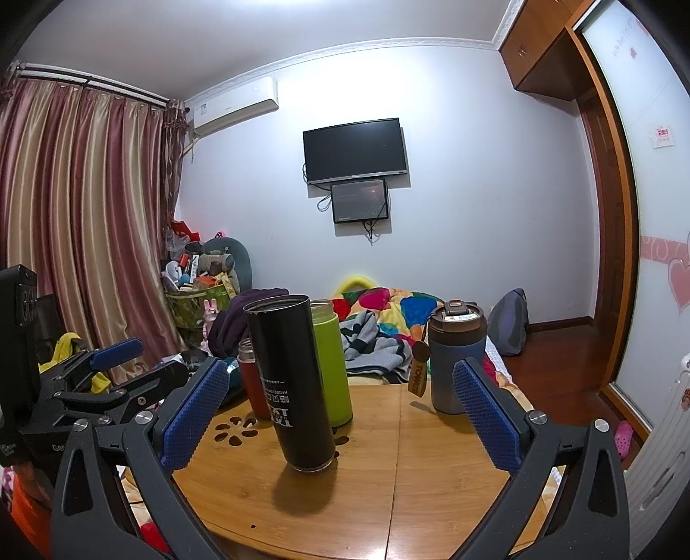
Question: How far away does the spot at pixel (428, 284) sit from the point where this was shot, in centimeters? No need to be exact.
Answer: 191 centimeters

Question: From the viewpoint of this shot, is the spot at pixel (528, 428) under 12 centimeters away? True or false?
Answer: true

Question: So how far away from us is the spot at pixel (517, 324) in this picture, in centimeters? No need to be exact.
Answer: 153 centimeters

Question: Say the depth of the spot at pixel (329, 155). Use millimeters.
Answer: 1797 millimeters

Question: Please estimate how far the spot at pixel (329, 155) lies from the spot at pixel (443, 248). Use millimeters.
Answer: 1080 millimeters

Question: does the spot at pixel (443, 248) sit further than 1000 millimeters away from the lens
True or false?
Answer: true

